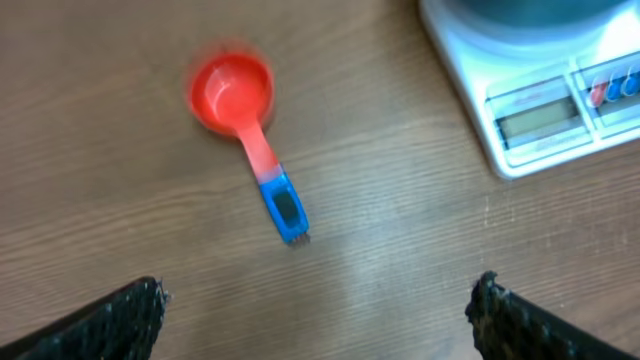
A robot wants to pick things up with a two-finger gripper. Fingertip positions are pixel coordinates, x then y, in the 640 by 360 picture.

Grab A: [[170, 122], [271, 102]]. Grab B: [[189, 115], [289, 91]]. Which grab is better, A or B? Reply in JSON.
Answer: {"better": "B", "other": "finger_hits_object"}

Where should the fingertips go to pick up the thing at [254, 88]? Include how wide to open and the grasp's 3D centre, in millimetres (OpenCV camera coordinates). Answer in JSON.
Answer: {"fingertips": [[188, 134], [296, 111]], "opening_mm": 89, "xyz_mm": [-63, -46, 263]}

